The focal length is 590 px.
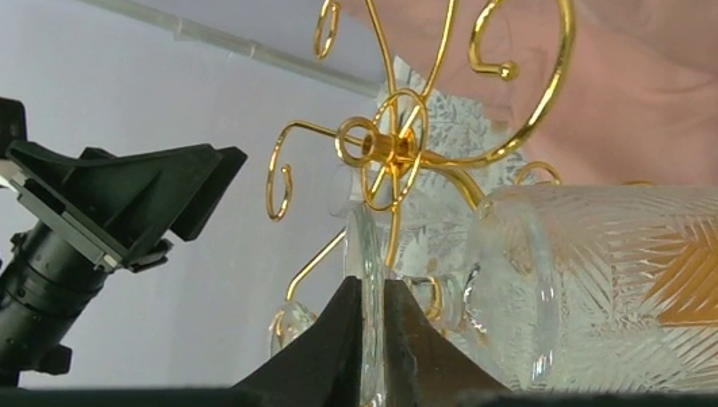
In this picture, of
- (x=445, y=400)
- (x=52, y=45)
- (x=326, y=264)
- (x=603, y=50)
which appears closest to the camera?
(x=445, y=400)

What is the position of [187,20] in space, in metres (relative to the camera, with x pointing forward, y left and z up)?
(0.793, 0.229, 0.243)

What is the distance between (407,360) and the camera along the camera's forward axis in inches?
3.52

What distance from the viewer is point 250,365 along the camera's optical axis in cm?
86.7

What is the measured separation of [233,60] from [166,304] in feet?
1.18

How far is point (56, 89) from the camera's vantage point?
75.6cm

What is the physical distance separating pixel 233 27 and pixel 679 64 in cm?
62.8

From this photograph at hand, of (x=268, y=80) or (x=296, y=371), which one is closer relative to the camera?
(x=296, y=371)

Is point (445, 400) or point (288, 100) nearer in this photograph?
point (445, 400)

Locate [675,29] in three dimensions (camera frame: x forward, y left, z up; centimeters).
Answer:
(34.3, -18.8, 10.4)

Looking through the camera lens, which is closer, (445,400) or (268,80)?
(445,400)

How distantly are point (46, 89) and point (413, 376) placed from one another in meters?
0.80

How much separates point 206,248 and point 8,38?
0.36 metres

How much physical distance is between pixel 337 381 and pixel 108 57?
80.2 cm

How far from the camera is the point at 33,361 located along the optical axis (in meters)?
0.40

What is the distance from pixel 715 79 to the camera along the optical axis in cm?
41.9

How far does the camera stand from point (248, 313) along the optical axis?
0.87 m

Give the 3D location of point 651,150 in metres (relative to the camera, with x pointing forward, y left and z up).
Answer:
(0.465, -0.236, 0.043)

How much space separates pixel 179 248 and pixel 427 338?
30.23 inches

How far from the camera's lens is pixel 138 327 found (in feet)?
2.62

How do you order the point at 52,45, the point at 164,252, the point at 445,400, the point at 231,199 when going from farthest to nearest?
the point at 231,199, the point at 52,45, the point at 164,252, the point at 445,400

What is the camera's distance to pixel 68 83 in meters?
0.76

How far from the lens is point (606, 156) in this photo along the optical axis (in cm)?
48.4
